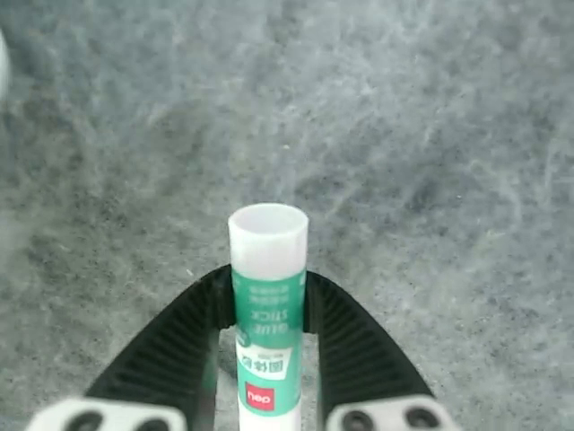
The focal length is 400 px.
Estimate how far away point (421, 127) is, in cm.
13.9
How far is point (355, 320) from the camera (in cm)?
10.8
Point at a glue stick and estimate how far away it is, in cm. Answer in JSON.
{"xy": [267, 233], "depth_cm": 10.9}
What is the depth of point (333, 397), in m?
0.085
